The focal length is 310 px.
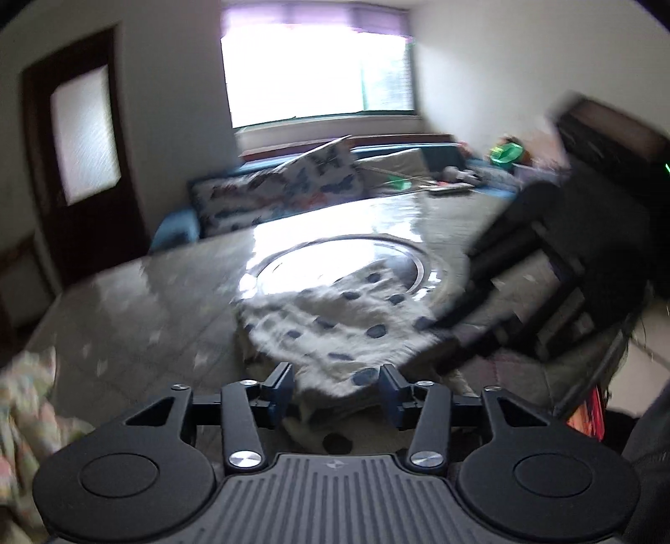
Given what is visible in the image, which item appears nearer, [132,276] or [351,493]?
[351,493]

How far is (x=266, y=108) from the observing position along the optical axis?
2.44 meters

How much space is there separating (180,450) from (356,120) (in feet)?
10.49

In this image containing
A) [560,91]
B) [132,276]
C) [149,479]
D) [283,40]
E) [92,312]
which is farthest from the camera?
[283,40]

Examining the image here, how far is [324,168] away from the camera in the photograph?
1971mm

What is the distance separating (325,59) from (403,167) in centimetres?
149.5

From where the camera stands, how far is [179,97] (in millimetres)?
1579

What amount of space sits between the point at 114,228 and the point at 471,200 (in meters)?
2.30

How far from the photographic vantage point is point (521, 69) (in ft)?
5.08

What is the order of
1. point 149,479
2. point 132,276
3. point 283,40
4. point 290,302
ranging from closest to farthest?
point 149,479, point 290,302, point 132,276, point 283,40

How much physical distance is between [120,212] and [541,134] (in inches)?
123.90

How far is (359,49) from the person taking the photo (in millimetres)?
2444

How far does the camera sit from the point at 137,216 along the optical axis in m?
1.83

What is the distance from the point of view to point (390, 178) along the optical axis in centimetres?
207.9

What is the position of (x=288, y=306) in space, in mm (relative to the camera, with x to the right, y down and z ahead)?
(-47, 9, 312)

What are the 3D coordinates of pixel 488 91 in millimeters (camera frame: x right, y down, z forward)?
(1288, -1736, 1982)

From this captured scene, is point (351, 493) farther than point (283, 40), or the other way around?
point (283, 40)

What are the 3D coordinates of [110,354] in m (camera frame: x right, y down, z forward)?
(-0.300, 0.077, 0.335)

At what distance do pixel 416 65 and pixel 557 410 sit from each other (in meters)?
3.60

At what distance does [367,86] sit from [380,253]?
3030 millimetres

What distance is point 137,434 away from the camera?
0.06 meters

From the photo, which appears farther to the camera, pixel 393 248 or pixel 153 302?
pixel 393 248

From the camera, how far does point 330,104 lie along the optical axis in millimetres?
2658
